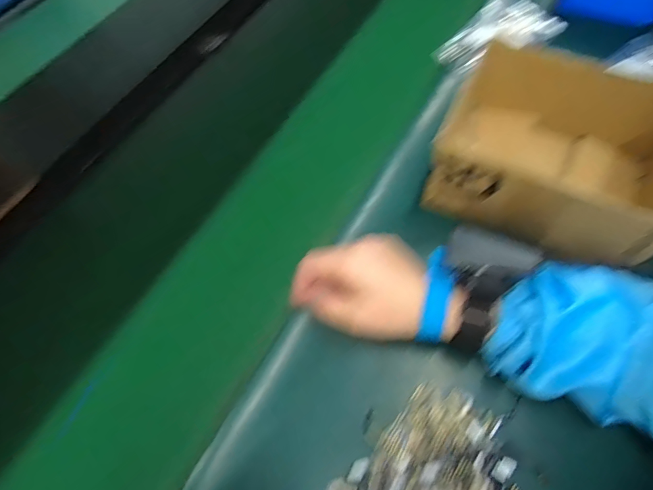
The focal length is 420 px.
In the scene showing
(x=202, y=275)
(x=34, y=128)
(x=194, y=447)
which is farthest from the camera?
(x=34, y=128)

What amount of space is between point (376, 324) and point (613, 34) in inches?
21.07

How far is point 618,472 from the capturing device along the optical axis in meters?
0.303

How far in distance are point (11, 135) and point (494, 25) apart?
68.4 centimetres

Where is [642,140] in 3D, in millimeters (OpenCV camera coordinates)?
(318, -105, 385)

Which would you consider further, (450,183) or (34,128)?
(34,128)

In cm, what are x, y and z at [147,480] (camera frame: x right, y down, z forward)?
(-14.0, 18.7, 36.7)

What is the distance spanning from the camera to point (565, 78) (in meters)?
0.390

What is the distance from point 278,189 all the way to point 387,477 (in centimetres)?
28.9

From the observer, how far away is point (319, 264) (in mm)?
349

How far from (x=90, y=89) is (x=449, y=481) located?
720 millimetres

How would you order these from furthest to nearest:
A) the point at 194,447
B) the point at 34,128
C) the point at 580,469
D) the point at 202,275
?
the point at 34,128, the point at 202,275, the point at 194,447, the point at 580,469

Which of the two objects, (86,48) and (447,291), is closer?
(447,291)

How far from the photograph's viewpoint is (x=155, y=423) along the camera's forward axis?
15.37 inches

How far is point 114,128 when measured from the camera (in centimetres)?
52.7

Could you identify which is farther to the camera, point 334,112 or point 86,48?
point 86,48

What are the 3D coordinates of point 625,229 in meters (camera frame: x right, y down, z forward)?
(0.233, -0.012, 0.304)

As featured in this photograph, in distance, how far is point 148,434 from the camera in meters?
0.386

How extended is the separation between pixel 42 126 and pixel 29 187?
0.203 meters

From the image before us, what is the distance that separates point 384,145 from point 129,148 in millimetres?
306

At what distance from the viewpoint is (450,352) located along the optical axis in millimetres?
363

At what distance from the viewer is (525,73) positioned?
1.325ft

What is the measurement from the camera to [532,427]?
1.059 ft
